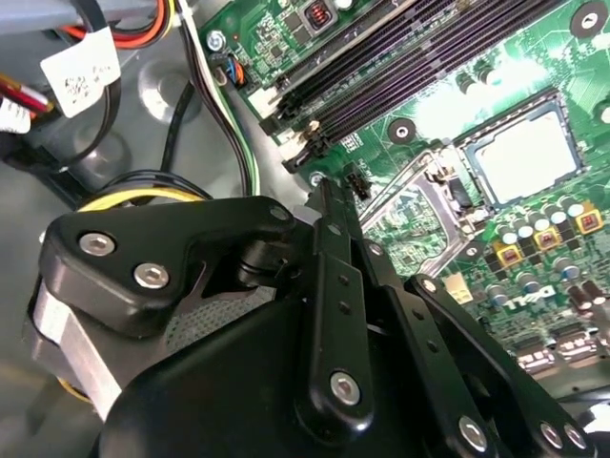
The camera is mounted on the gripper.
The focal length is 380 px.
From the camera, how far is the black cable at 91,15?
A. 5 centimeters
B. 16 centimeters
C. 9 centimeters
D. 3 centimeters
C

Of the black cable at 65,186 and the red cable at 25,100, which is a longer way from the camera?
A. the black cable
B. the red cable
A

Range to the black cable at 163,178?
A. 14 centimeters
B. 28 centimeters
A

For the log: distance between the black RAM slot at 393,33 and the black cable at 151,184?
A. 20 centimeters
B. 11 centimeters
B

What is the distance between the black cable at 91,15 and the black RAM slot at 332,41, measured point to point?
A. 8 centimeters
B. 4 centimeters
A

